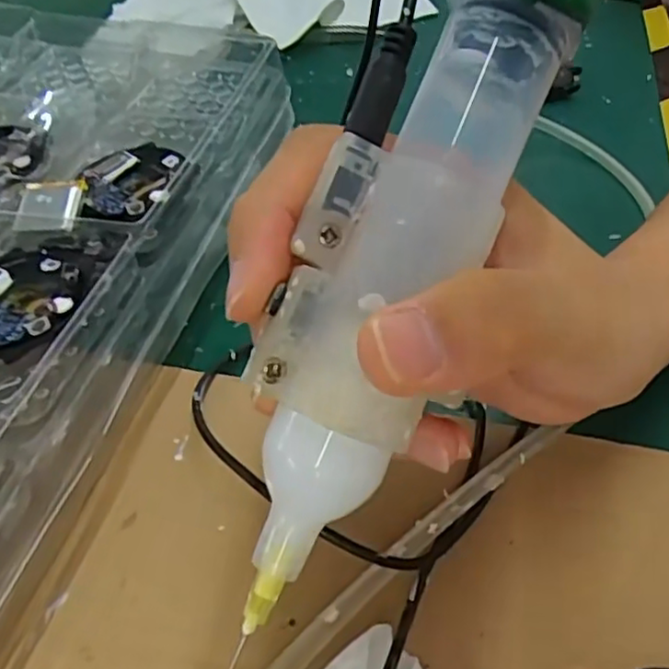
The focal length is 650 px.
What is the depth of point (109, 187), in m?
0.232
